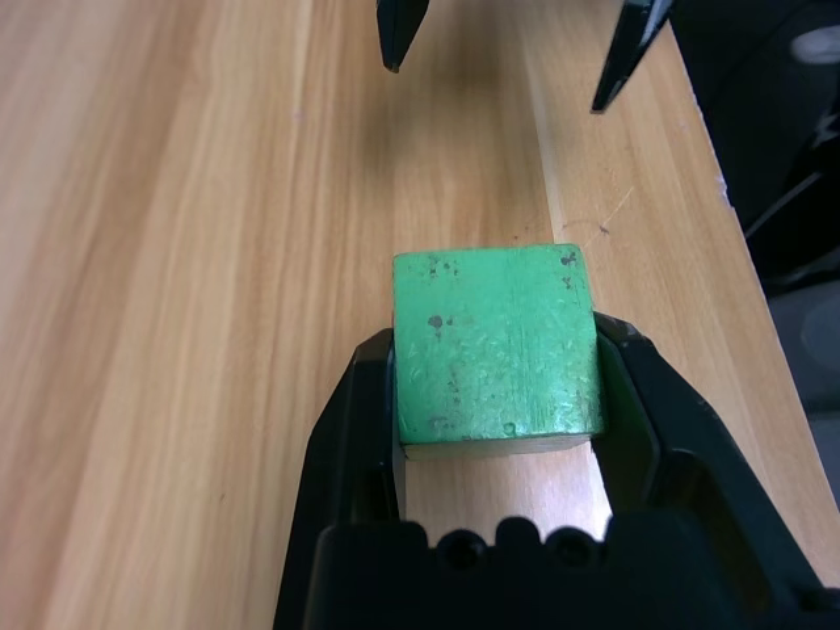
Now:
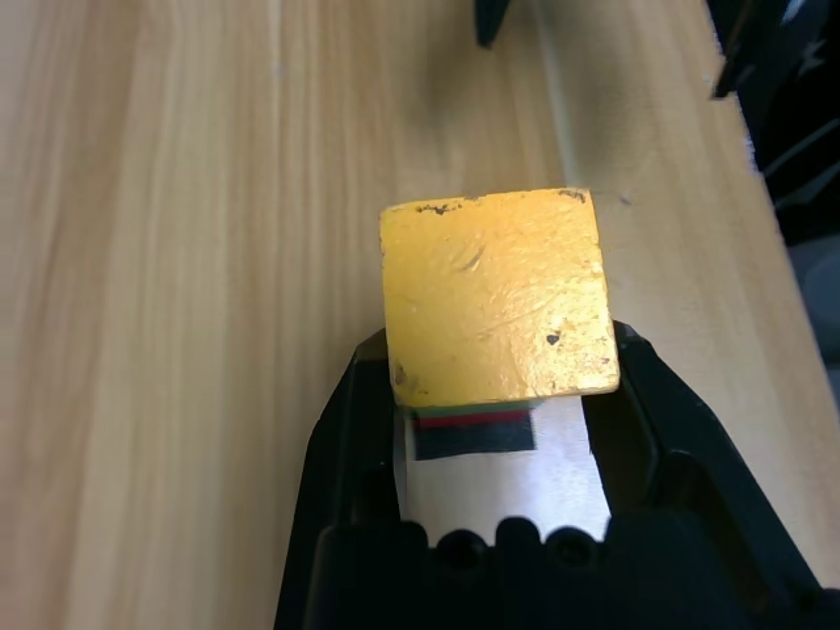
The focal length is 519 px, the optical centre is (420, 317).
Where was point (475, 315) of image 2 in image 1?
moved
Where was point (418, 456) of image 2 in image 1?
hidden
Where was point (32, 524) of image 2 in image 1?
[34, 500]
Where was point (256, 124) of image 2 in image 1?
[274, 158]
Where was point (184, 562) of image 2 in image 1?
[167, 543]
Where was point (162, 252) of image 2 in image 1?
[180, 264]
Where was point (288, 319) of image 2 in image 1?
[285, 325]
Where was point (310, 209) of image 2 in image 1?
[315, 230]
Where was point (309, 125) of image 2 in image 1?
[320, 160]
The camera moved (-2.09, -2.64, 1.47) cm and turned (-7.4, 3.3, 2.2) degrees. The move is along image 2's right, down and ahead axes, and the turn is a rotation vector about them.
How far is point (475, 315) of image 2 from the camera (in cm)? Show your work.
Match in image 1: it moved, so can't triangulate
Depth by eye ≈ 9.7 cm
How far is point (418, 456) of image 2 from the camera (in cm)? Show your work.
Match in image 1: hidden, so can't triangulate
Depth by eye ≈ 21.2 cm
